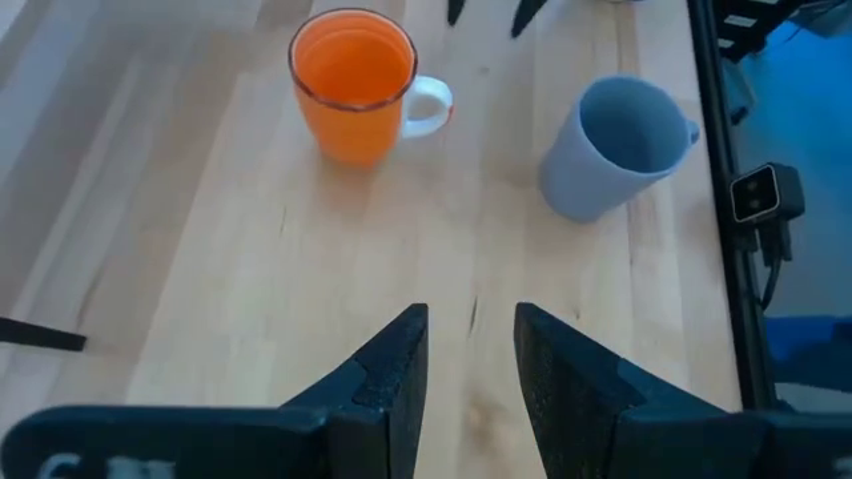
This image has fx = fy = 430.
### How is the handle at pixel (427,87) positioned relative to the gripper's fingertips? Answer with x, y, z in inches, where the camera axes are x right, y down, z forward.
(-0.5, -6.8, 12.1)

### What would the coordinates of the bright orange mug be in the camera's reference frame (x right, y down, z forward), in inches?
(-2.2, -5.2, 13.7)

